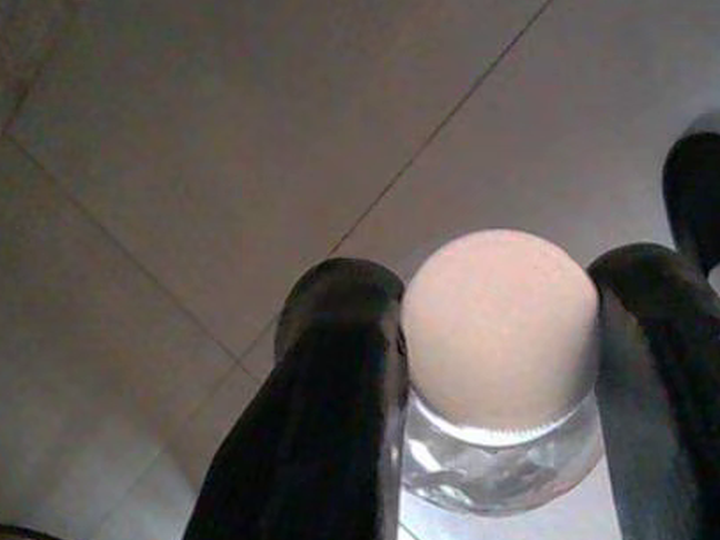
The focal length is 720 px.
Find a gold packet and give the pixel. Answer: No gold packet visible.
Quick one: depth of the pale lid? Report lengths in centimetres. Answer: 8.7
